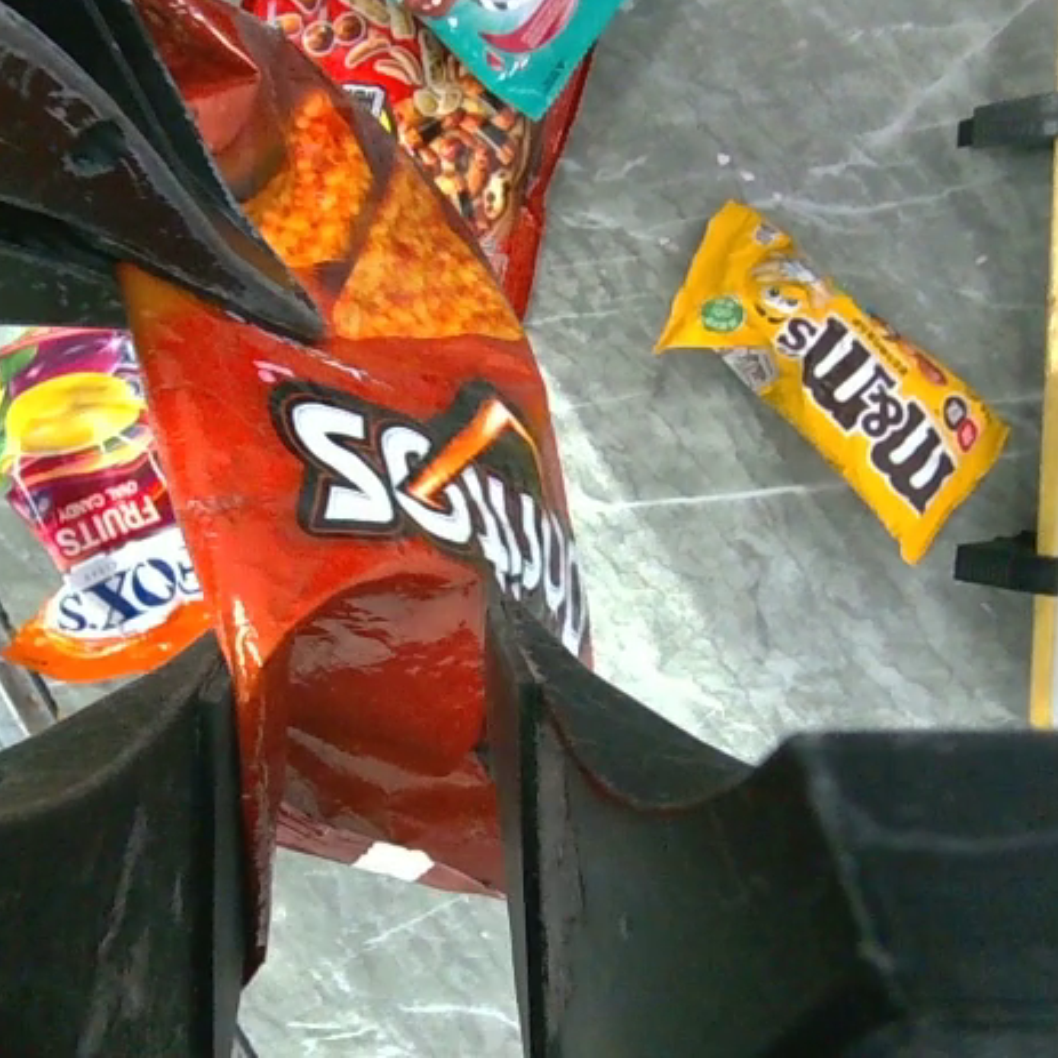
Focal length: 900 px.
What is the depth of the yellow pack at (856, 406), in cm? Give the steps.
Actual size ≈ 12.6 cm
Edge pixels: (690, 267), (965, 497)
Apparent size = √((965 - 690)² + (497 - 267)²) = 359 px
Depth = focal length × actual size / apparent size = 900 × 12.6 / 359 = 31.6 cm
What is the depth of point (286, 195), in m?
0.19
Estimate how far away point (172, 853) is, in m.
0.07
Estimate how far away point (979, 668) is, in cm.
33.5
